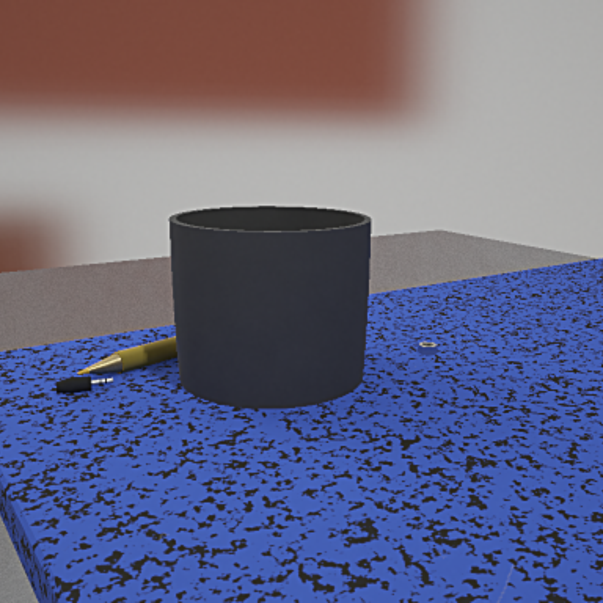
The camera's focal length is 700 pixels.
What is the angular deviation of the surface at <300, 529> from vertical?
about 90 degrees
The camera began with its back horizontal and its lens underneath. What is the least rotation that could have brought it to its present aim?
about 76 degrees
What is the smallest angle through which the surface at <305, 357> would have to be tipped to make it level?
about 88 degrees
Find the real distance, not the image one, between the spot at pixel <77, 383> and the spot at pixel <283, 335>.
about 14.1 centimetres
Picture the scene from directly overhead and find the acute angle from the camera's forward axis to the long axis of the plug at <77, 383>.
about 70 degrees
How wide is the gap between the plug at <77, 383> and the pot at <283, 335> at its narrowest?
about 4.3 centimetres
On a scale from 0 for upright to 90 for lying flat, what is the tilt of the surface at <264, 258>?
about 0 degrees
